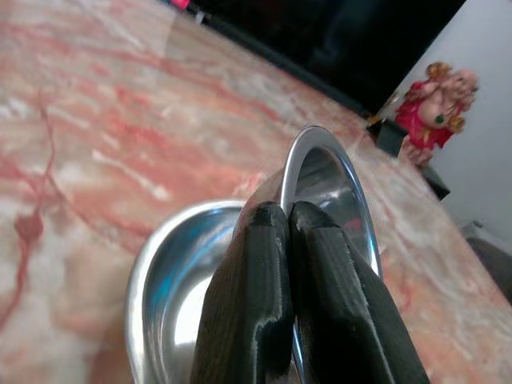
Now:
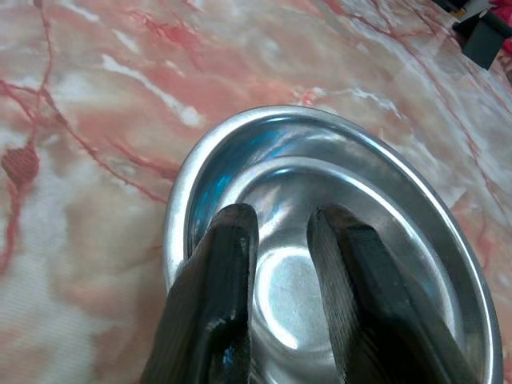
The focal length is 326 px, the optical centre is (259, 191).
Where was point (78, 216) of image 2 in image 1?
[73, 265]
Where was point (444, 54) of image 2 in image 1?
[362, 148]
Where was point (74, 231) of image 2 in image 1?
[71, 276]
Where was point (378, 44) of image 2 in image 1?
hidden
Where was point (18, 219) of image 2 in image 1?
[26, 267]
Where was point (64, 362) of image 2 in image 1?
[63, 373]
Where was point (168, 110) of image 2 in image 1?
[143, 188]
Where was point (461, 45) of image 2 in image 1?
[374, 141]
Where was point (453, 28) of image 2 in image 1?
[367, 129]
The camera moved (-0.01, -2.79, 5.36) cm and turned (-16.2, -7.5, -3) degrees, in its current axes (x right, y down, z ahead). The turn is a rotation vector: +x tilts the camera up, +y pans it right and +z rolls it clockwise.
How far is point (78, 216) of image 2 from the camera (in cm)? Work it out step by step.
Same point in image 1: (73, 265)
Lens distortion: small
With the camera's turn undone = (73, 265) rotated by (16.2, 7.5, 3) degrees = (128, 162)
Disparity in y = 162 - 216 = -54 px
Pixels from centre = 162 - 191 = -29 px
Depth = (focal length * move down - pixels from centre * move ahead) / disparity = (326 * (-2.79) - (-29) * 5.36) / (-54) = (-909.54 - (-155.44)) / (-54) = -754.1 / (-54) = 14.0 cm
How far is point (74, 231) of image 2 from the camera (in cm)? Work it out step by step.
Same point in image 1: (71, 276)
Lens distortion: small
With the camera's turn undone = (71, 276) rotated by (16.2, 7.5, 3) degrees = (127, 172)
Disparity in y = 172 - 231 = -59 px
Pixels from centre = 172 - 191 = -19 px
Depth = (focal length * move down - pixels from centre * move ahead) / disparity = (326 * (-2.79) - (-19) * 5.36) / (-59) = (-909.54 - (-101.84)) / (-59) = -807.7 / (-59) = 13.7 cm
